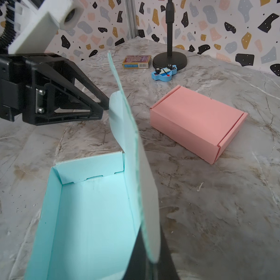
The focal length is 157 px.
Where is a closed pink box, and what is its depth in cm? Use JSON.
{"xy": [196, 120], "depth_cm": 28.2}
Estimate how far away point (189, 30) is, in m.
0.584
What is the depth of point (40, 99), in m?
0.178
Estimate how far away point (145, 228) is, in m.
0.072
